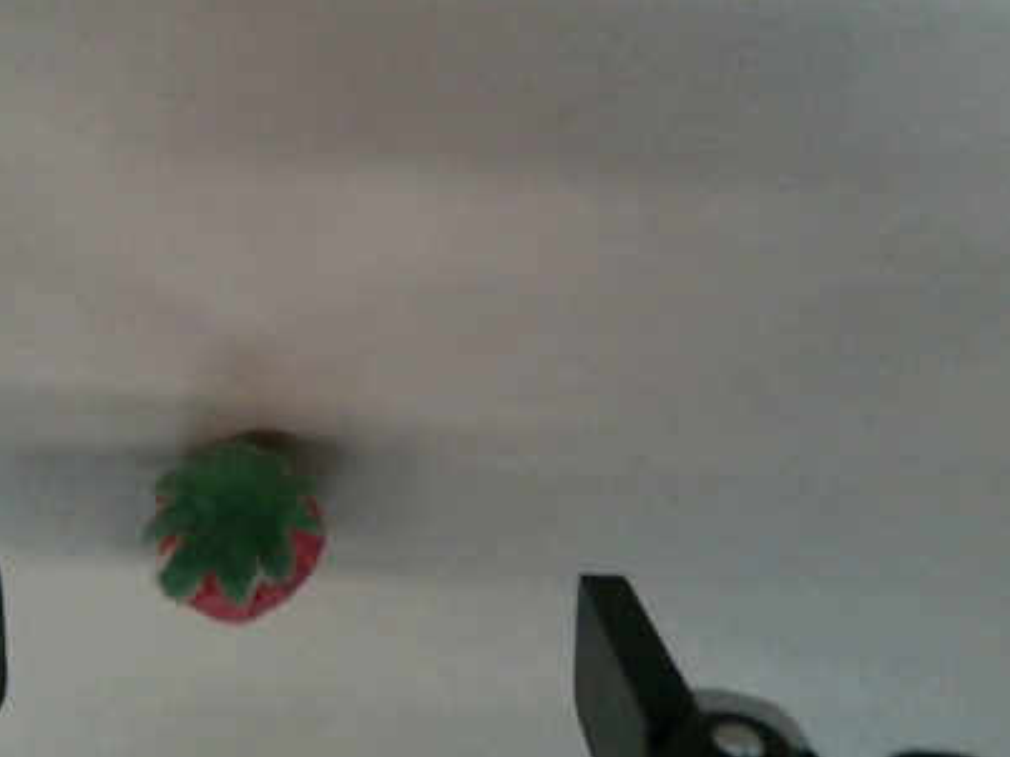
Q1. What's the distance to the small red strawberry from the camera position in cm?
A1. 16.7

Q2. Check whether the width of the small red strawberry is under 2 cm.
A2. no

